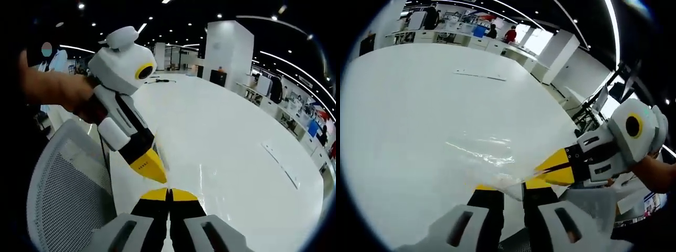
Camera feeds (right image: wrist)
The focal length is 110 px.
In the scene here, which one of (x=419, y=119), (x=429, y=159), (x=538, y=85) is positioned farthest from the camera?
(x=538, y=85)

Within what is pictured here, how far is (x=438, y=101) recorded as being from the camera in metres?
0.273

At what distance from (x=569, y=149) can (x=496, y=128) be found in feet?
0.740

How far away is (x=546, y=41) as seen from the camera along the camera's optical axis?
4.026 meters

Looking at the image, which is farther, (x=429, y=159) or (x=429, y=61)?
(x=429, y=61)

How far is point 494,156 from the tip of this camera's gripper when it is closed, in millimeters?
139

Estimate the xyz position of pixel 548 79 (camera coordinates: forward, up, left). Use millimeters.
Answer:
(4238, 1965, -1615)

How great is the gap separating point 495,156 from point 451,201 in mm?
147

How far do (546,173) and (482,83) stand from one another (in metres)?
0.437

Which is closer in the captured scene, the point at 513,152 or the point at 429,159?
the point at 429,159

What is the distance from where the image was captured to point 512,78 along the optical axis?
0.650 m

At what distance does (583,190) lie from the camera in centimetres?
24.1

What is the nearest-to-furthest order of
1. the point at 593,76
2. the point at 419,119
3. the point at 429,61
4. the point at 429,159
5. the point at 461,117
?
the point at 429,159, the point at 419,119, the point at 461,117, the point at 429,61, the point at 593,76

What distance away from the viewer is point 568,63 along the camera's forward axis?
13.382 feet

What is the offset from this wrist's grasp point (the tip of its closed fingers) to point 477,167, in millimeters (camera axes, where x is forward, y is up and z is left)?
(94, -39, 68)

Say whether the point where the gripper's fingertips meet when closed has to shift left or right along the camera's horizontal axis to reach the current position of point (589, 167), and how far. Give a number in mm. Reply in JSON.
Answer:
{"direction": "right", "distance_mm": 99}

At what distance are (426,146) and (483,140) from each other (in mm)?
142

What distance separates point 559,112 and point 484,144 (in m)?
0.577

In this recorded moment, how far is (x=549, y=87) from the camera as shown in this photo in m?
4.367

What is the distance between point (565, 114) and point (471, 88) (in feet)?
2.026

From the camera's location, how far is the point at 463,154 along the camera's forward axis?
221 mm

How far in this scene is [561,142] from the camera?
442 mm

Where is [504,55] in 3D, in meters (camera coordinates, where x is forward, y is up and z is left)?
(3.008, 2.203, 0.188)

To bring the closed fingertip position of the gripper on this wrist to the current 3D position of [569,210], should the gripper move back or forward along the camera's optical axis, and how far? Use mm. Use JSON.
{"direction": "back", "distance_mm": 80}

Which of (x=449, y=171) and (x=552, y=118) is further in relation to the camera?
(x=552, y=118)

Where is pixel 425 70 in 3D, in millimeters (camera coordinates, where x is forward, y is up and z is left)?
(323, 227, 355)

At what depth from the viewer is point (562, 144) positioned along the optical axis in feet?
1.428
